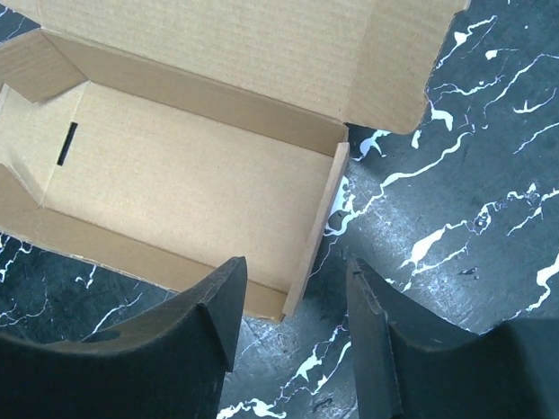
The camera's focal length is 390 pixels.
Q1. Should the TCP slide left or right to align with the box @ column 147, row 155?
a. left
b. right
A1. a.

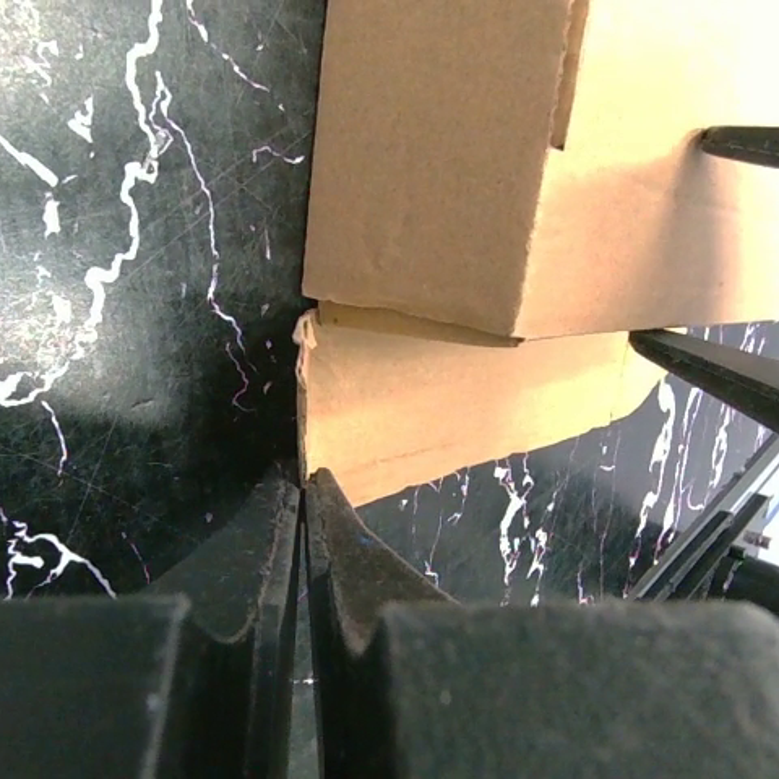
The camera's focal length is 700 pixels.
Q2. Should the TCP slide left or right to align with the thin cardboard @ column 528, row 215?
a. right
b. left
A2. a.

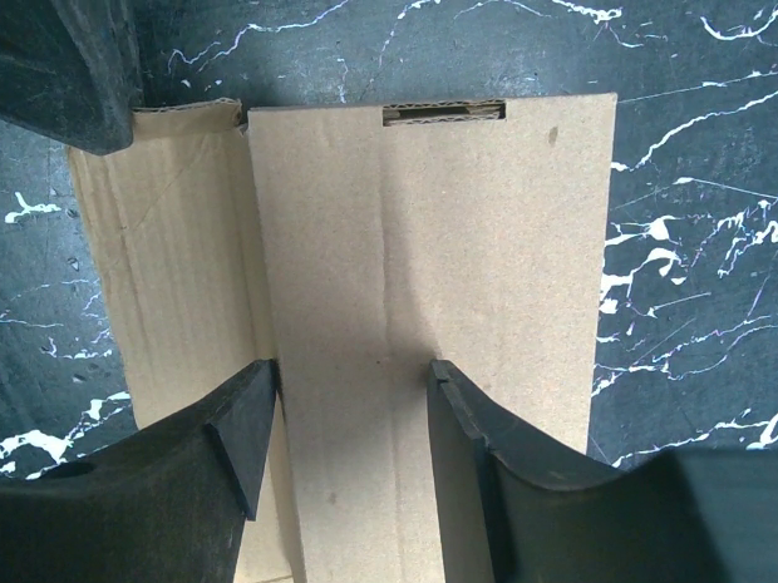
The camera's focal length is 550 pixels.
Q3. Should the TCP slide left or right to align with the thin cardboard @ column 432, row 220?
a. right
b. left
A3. a.

